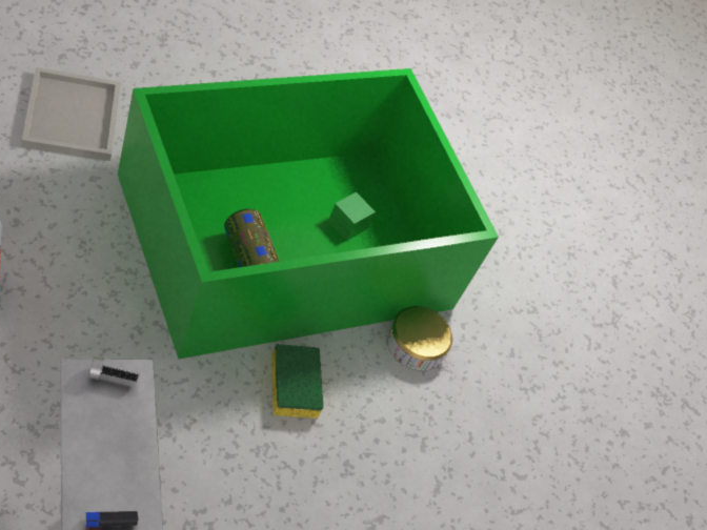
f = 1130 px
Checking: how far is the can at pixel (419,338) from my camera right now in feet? 4.9
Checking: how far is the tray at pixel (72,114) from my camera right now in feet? 5.2
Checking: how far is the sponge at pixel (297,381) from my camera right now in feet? 4.6
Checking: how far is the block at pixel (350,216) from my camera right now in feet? 5.1
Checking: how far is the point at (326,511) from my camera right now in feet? 4.4
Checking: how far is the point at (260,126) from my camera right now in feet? 5.1
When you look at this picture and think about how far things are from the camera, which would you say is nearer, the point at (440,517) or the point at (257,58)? point at (440,517)
